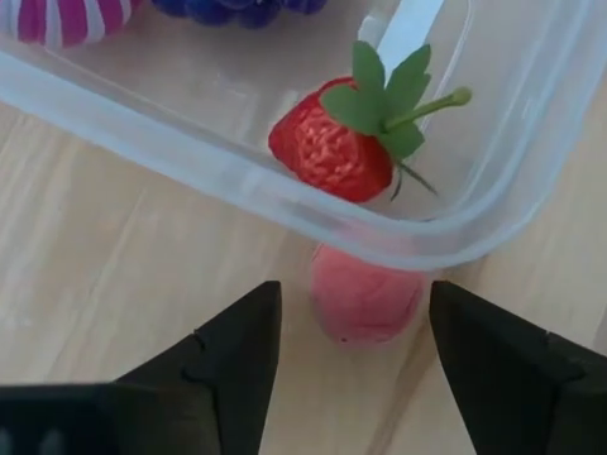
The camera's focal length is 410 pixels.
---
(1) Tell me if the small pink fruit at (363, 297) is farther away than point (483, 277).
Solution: no
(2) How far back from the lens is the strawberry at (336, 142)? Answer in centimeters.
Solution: 9.3
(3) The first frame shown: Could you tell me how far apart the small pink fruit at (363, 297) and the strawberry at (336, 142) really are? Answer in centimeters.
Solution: 3.6
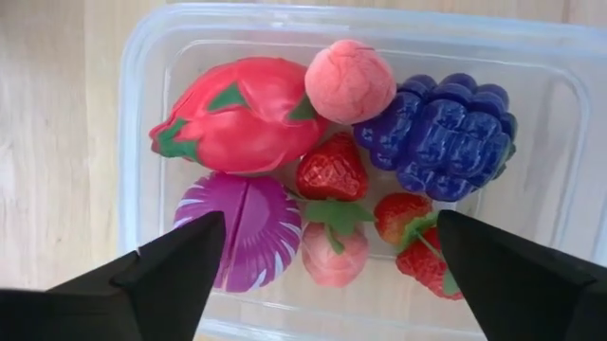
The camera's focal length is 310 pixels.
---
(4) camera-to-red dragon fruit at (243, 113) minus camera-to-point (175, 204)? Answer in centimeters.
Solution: -6.2
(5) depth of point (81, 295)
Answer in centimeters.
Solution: 4.8
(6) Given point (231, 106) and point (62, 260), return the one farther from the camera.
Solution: point (62, 260)
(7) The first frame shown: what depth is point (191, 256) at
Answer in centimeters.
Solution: 12.3
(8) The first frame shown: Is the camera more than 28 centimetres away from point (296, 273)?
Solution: no
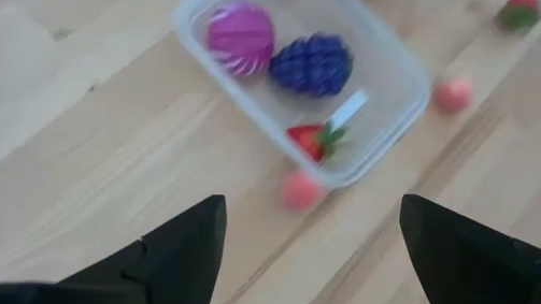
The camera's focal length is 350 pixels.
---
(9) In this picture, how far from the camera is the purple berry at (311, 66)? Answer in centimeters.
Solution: 25.5
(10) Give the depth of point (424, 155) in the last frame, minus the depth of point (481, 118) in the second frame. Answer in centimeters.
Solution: 20.0
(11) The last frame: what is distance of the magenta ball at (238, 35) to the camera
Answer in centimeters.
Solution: 24.7
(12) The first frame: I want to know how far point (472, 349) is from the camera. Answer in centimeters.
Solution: 8.0
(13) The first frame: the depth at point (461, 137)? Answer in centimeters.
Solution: 12.1
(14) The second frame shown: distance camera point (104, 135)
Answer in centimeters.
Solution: 16.9
